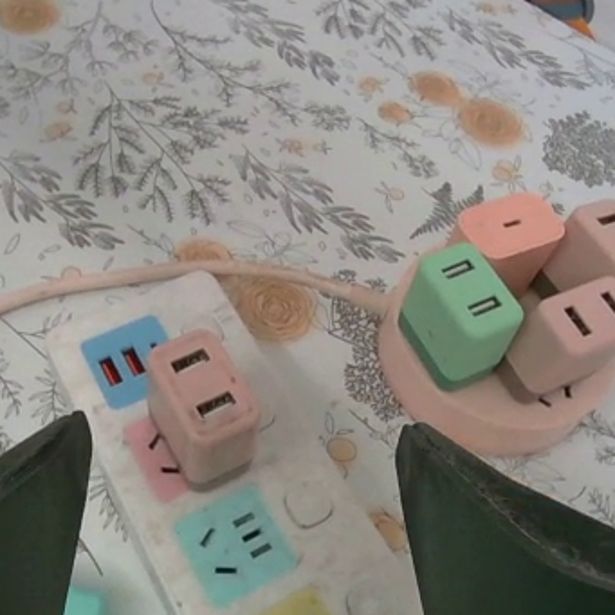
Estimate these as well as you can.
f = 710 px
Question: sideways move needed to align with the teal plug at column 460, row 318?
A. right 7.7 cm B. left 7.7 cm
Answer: A.

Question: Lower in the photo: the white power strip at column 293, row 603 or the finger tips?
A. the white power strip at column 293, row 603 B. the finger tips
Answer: A.

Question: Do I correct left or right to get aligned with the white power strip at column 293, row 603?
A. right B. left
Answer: A.

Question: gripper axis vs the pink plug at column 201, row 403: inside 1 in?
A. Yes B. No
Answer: B.

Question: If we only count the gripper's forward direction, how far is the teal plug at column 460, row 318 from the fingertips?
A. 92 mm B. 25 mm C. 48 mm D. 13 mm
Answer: A.

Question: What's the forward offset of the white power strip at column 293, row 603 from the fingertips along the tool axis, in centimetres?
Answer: 0.8 cm

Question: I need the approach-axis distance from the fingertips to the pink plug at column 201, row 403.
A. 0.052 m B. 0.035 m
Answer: A.

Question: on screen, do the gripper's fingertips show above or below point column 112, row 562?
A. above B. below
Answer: A.

